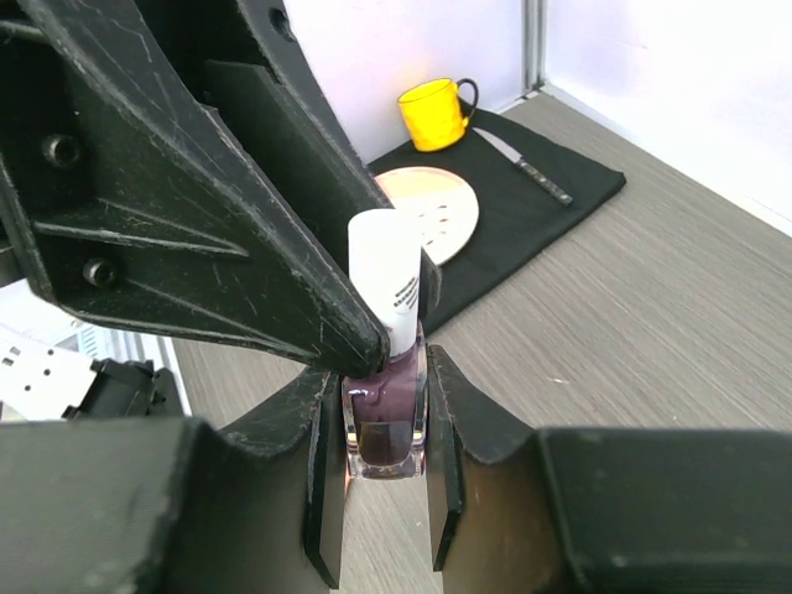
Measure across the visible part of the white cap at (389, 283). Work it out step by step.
Actual size ~ 1.4 cm
Edge pixels: (352, 283), (418, 283)
Apparent size = 418 - 352 = 66 px
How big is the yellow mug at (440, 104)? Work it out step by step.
Actual size ~ 9.9 cm
Edge pixels: (432, 81), (455, 142)
Apparent size = sqrt((455 - 432)**2 + (142 - 81)**2) = 65 px
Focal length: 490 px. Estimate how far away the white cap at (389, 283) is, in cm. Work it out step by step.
Distance from the camera = focal length * actual size / apparent size = 490 * 1.4 / 66 = 10.4 cm
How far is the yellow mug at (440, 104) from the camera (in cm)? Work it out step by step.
Distance from the camera = focal length * actual size / apparent size = 490 * 9.9 / 65 = 74.6 cm
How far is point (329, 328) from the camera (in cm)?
10.4
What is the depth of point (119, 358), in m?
0.657
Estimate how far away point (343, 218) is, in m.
0.125
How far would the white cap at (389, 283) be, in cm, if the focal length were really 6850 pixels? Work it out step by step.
Distance from the camera = focal length * actual size / apparent size = 6850 * 1.4 / 66 = 145.3 cm
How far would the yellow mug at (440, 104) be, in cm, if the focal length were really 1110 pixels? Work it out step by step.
Distance from the camera = focal length * actual size / apparent size = 1110 * 9.9 / 65 = 169.1 cm
